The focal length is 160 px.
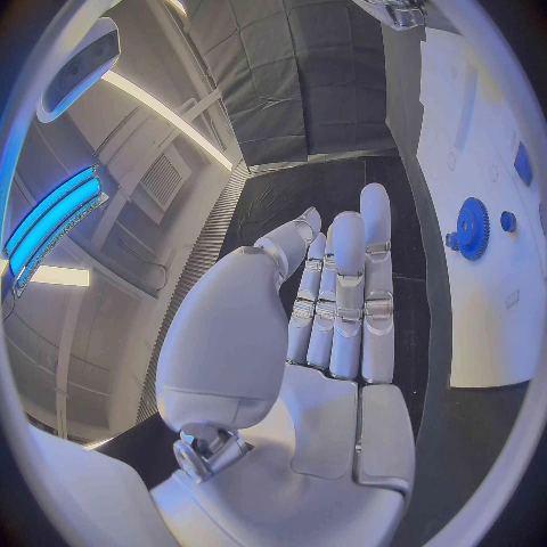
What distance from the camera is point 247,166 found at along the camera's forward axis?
4.495 ft

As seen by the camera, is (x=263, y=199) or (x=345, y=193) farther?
(x=263, y=199)

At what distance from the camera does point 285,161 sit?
121.9 cm

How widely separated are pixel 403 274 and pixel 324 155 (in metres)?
0.954

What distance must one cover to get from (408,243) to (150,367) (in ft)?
6.266

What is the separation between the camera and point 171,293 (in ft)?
3.818

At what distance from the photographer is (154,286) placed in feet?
4.165

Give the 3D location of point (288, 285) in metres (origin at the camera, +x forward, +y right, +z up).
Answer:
(0.791, 0.066, -0.044)

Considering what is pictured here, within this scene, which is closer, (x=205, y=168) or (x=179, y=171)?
(x=179, y=171)

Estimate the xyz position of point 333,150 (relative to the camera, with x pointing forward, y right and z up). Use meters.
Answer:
(1.022, 0.449, 0.780)

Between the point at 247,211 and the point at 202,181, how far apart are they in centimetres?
113.7

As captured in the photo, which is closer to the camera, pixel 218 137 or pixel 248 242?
pixel 248 242

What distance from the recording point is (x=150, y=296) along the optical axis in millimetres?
1195

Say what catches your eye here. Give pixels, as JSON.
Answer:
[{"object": "gear", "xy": [471, 227]}, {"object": "board", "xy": [478, 104]}]

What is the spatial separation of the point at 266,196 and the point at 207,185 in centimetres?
104.6

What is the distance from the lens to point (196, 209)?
156.5 centimetres

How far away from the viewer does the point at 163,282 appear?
49.21 inches

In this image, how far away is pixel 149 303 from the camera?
3.970ft
